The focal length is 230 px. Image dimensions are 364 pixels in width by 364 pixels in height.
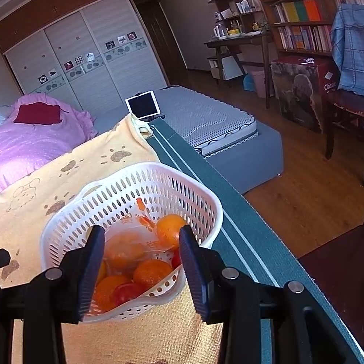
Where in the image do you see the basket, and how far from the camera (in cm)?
(142, 169), 27.1 cm

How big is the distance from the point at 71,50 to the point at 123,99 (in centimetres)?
126.7

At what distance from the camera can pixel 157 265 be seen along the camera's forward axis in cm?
19.3

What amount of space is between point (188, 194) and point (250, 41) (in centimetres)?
226.9

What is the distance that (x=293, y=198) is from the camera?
3.748ft

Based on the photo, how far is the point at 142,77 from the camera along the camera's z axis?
3466mm

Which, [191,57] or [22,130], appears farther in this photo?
[191,57]

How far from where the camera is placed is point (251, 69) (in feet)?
8.977

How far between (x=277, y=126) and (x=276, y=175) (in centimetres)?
69.3

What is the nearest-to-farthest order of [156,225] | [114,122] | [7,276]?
[156,225]
[7,276]
[114,122]

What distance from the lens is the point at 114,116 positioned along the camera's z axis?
2.171 metres

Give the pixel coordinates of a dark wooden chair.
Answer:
(362,264)

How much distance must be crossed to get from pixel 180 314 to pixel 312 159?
1463 millimetres

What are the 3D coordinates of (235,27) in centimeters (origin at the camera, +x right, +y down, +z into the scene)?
(78.9, -194.4, 235.0)

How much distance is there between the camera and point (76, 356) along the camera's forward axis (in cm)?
15.5

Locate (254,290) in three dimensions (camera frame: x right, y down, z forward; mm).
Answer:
(27, 38, 71)

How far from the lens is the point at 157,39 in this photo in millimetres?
4656

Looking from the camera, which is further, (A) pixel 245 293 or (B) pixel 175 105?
(B) pixel 175 105

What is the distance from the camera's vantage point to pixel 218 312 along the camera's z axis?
0.068m
